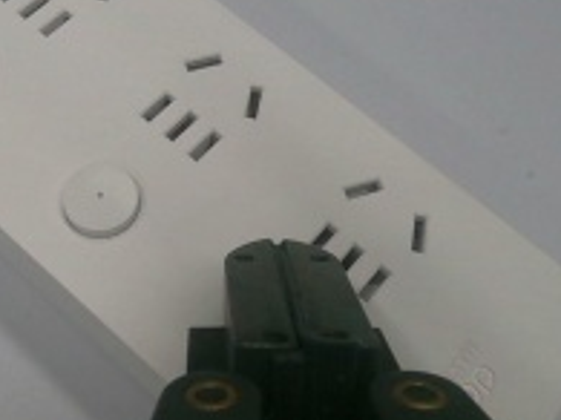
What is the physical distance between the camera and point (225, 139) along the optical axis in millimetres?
122

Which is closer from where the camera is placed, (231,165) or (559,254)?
(231,165)

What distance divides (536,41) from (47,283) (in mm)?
149

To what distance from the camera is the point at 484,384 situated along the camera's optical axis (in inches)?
4.35

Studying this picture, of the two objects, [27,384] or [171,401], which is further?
[27,384]

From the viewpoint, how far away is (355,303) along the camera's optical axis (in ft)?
0.270

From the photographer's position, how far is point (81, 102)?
4.74 inches

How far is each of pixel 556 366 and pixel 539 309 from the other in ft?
0.034

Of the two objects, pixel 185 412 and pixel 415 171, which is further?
pixel 415 171

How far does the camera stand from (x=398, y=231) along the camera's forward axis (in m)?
0.120

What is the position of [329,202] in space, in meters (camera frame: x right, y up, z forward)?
(0.009, 0.001, 0.120)

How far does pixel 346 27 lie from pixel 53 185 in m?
0.100

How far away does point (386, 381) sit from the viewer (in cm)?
7.4

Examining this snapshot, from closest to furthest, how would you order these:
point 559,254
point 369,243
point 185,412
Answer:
1. point 185,412
2. point 369,243
3. point 559,254

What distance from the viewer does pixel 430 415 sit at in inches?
2.68

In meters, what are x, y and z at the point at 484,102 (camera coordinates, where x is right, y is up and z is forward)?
(0.053, 0.028, 0.176)

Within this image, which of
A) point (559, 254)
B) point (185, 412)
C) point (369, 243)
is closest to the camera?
point (185, 412)

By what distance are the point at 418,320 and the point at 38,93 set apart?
8.3 centimetres

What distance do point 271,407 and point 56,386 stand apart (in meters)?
0.073

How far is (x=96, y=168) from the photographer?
0.373ft

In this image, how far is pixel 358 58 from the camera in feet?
0.573

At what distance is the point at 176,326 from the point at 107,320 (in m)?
0.012

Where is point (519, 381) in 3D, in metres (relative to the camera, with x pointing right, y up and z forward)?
(0.041, -0.030, 0.112)
